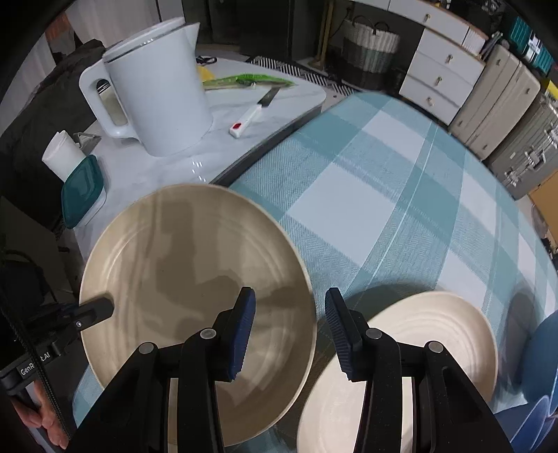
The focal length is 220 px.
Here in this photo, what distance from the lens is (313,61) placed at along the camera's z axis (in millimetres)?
1114

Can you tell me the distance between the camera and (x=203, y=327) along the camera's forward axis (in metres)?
0.14

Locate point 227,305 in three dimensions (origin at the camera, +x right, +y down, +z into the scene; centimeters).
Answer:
(-4.5, 4.6, 14.7)

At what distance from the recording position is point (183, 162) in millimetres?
301

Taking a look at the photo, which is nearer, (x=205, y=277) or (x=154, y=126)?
(x=205, y=277)

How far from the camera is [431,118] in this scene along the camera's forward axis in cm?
88.4

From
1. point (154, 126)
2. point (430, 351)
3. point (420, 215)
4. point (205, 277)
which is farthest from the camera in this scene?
point (154, 126)

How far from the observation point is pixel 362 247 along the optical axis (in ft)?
0.56

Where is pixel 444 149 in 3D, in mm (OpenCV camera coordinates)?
(224, -132, 227)

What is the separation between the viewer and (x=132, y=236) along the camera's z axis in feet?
0.52

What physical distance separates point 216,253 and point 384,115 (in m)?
0.28

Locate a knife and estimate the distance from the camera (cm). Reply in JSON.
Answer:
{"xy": [255, 111], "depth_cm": 33.6}

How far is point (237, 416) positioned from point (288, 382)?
5.0 centimetres

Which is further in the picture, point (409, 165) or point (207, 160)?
point (207, 160)

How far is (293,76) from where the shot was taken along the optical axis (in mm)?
412

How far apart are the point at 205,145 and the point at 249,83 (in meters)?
0.21

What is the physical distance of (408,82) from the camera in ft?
2.58

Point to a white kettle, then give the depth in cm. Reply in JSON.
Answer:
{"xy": [157, 94], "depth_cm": 20.4}
